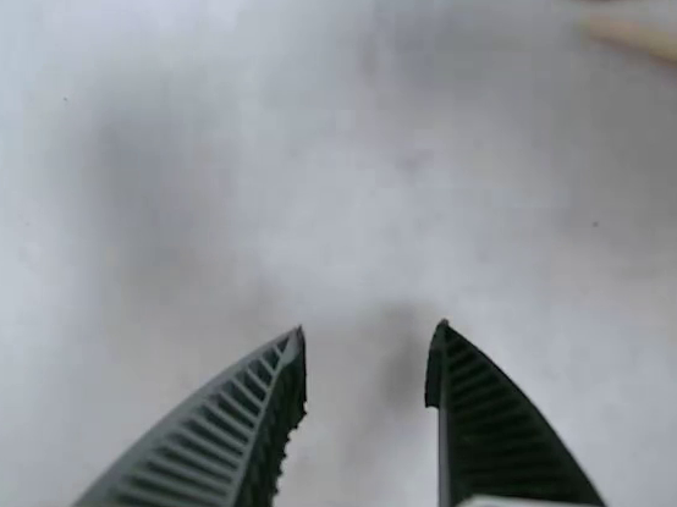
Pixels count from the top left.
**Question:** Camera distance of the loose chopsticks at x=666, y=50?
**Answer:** 6 inches

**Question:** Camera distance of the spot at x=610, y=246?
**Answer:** 6 inches

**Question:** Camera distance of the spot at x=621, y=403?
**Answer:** 6 inches

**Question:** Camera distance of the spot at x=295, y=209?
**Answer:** 7 inches

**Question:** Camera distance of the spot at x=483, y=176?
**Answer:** 6 inches

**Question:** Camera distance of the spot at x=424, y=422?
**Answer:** 6 inches

